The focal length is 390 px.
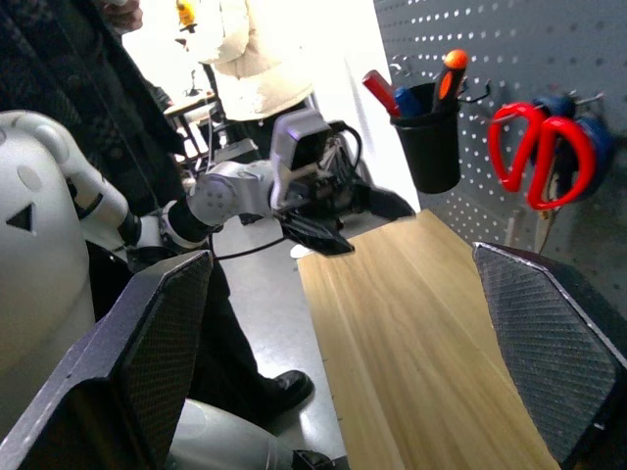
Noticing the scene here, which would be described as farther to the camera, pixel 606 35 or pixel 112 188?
pixel 112 188

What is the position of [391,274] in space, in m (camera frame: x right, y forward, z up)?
(0.135, 0.635, -0.068)

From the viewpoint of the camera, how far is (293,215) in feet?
1.34

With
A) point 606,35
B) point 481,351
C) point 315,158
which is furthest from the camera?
point 481,351

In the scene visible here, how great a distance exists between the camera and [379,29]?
0.65 metres

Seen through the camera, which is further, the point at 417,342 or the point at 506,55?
the point at 417,342

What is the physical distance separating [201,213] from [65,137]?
161mm

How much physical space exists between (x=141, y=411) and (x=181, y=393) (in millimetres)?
16

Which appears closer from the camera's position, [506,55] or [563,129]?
[563,129]

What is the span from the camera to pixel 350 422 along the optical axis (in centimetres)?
43.1

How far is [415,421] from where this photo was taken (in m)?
0.41

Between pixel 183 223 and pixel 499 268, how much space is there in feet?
1.43

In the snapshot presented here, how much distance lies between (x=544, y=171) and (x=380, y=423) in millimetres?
300

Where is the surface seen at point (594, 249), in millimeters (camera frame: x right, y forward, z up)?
(271, 363, -15)

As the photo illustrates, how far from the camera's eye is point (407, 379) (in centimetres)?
45.5

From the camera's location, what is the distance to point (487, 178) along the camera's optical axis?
51.3cm

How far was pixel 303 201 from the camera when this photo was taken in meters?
0.40

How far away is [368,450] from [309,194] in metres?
0.27

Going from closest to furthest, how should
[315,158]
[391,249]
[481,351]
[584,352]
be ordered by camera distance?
1. [584,352]
2. [315,158]
3. [481,351]
4. [391,249]

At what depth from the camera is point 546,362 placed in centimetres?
7.4

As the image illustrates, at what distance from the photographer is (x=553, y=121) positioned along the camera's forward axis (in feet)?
0.92

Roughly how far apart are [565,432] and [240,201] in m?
0.41

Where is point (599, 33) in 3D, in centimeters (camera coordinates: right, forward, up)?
(20.9, 27.6, 14.4)
